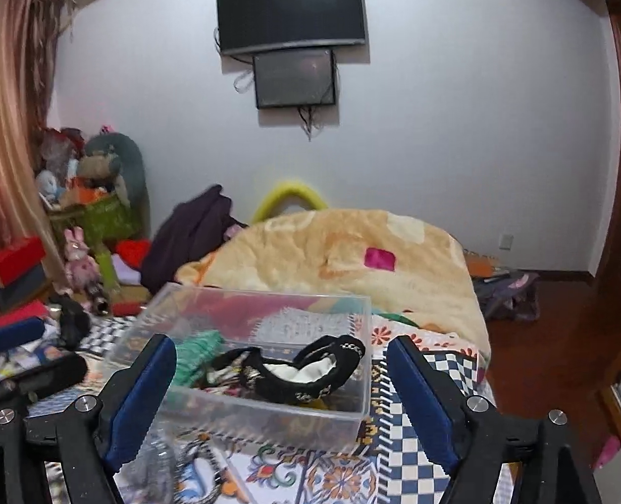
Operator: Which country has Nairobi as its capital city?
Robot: Nairobi is the capital city of Kenya.
Operator: Length of the straight line joining the screen at (291, 16) and pixel (85, 31)? Use a full sentence.
Robot: The distance of the screen at (291, 16) from pixel (85, 31) is about 1.5 m.
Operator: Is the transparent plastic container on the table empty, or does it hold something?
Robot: It holds some items
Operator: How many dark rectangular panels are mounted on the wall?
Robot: There are two dark rectangular panels mounted on the wall.
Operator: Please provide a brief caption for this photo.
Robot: A robot gripper facing a cluttered room
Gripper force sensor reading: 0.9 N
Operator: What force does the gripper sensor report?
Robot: The gripper sensor reports a force of 0.9 N.
Operator: Find the distance between the screen at (291, 16) and the camera. Use a full sentence.
Robot: The distance from the camera to the screen at (291, 16) comes out to 1.2 m.
Operator: Say the depth of pixel (523, 152). Use a full sentence.
Robot: From where the picture was taken, pixel (523, 152) is about 1.4 m away.
